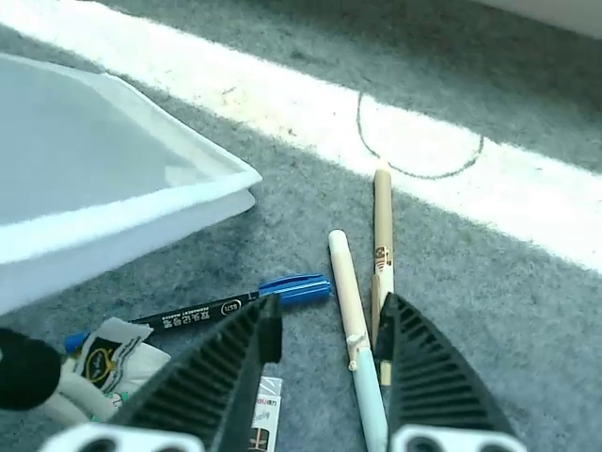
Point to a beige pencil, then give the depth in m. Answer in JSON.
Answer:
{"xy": [383, 221], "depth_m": 0.263}

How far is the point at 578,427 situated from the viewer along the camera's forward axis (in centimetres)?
22.5

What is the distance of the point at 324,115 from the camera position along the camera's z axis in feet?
1.016

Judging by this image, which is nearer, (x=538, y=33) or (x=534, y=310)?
(x=534, y=310)

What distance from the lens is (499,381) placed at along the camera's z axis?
0.762 feet

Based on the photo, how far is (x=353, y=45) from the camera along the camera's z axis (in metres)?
0.344

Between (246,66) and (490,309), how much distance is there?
24.2 cm

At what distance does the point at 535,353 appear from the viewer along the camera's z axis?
24.1cm

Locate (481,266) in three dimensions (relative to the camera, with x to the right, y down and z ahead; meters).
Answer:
(0.105, 0.025, 0.263)

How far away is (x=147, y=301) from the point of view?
0.775 ft

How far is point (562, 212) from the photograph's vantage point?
11.29 inches

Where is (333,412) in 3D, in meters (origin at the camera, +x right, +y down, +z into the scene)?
(0.011, 0.096, 0.218)

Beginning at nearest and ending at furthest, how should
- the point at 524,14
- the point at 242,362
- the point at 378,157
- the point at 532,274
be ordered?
the point at 242,362 < the point at 532,274 < the point at 378,157 < the point at 524,14

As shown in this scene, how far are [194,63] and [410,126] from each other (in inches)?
6.64

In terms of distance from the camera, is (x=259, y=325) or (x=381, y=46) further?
(x=381, y=46)

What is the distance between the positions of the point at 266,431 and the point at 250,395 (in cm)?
10.9

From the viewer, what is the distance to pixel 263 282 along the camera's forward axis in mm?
247

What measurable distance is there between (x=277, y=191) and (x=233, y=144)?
1.87 inches
